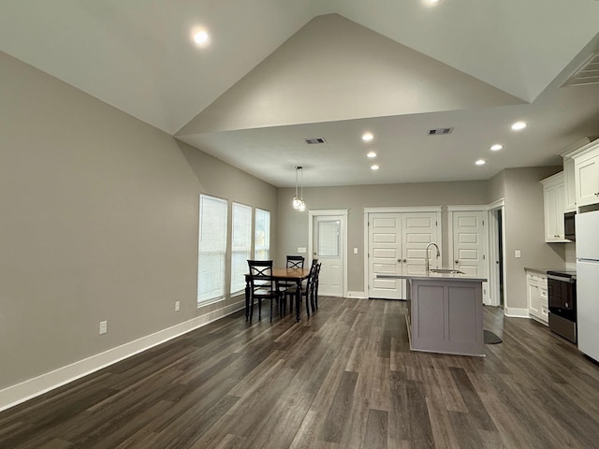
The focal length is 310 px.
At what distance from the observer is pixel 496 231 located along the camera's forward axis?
261 inches

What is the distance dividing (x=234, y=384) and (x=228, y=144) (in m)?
3.13

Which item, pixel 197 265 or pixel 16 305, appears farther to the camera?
pixel 197 265

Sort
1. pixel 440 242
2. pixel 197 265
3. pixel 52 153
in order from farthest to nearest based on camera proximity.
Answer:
pixel 440 242
pixel 197 265
pixel 52 153

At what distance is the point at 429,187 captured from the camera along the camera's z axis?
23.1ft

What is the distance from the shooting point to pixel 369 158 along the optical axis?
16.8ft

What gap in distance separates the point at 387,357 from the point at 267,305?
11.2 feet

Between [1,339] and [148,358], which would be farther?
[148,358]

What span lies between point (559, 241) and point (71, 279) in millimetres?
6794

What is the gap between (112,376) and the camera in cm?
301

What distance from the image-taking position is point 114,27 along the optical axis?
110 inches

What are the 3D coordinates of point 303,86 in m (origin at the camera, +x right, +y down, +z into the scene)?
(0.05, -1.63, 3.67)

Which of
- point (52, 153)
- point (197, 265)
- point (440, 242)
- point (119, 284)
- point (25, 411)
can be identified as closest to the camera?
point (25, 411)

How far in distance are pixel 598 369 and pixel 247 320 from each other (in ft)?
14.6

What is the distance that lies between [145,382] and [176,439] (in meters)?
1.05

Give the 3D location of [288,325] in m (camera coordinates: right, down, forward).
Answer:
(-0.17, 1.58, 4.89)

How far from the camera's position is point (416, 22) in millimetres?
3105

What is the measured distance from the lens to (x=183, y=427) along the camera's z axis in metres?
2.18

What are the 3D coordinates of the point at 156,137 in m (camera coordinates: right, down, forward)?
(-1.83, -1.12, 3.98)

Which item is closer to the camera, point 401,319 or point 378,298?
point 401,319

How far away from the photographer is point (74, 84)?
2945 mm

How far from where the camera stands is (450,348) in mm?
3738

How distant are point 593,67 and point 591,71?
6 centimetres
